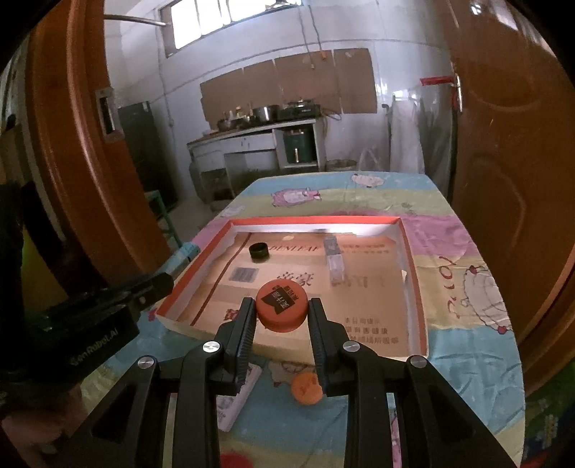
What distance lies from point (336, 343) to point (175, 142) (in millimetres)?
3006

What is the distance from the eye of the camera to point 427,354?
0.461ft

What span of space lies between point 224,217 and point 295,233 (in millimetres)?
204

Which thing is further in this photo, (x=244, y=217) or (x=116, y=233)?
(x=244, y=217)

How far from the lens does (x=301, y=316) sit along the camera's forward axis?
0.376ft

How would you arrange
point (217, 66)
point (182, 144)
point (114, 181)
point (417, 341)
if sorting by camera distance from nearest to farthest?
point (417, 341), point (114, 181), point (217, 66), point (182, 144)

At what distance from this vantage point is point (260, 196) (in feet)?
1.876

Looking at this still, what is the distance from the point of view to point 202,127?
217.0 centimetres

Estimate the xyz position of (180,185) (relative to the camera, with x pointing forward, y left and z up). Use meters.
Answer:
(2.699, 1.400, 0.829)

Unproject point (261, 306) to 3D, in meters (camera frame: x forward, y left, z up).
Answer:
(0.117, 0.012, -0.032)

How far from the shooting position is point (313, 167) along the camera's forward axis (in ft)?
5.599

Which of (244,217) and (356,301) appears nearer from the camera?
(356,301)

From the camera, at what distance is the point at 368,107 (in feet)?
5.318

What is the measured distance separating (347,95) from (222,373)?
218.1cm

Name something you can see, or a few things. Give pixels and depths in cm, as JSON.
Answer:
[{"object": "orange bottle cap", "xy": [281, 306], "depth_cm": 11.7}, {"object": "white card", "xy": [240, 399], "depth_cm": 16.5}, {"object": "smaller orange cap", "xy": [304, 389], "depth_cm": 16.3}]

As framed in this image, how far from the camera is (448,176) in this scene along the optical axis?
0.968 metres

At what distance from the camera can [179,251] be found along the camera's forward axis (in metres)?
0.197

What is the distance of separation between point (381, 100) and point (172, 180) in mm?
2701
